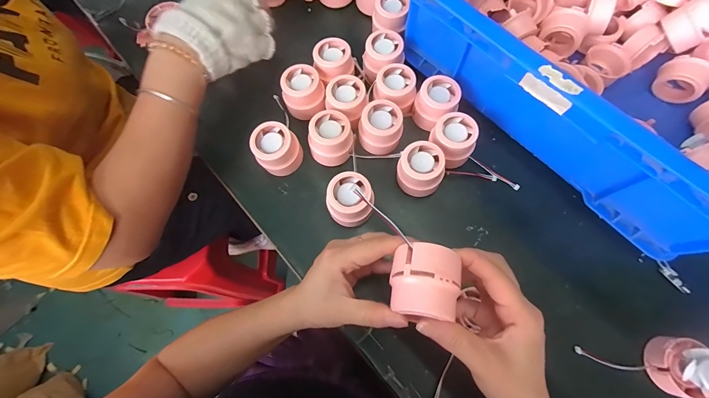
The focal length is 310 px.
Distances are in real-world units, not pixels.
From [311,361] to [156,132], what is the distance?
0.376 meters

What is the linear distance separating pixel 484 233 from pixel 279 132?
26.9 cm

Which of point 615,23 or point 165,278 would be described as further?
point 165,278

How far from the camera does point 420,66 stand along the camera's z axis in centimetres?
42.1

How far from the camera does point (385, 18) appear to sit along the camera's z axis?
0.422 m

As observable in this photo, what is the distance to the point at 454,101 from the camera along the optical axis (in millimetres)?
371

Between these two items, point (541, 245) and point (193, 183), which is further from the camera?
point (193, 183)

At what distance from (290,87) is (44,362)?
121.6cm

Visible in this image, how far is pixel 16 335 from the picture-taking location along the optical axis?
99.8 centimetres

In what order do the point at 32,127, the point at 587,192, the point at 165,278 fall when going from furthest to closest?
the point at 165,278
the point at 587,192
the point at 32,127

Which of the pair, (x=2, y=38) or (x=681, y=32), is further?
(x=681, y=32)

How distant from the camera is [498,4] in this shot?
1.291 feet

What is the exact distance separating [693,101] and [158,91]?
62.7 centimetres

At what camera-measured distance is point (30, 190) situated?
0.264 metres

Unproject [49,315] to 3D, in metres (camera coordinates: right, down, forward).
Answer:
(-0.999, 0.382, 1.022)

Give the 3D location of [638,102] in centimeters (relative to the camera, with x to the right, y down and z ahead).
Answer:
(38.5, -13.1, 42.3)

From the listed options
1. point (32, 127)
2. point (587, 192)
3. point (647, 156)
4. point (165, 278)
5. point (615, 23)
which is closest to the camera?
point (647, 156)

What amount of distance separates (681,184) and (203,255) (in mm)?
703

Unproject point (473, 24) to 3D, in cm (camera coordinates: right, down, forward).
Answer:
(12.2, -17.8, 31.7)

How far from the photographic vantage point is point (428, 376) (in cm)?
31.9

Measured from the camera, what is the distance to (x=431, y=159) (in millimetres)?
354

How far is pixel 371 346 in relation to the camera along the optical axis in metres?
0.333

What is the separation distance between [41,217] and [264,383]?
33.4 centimetres
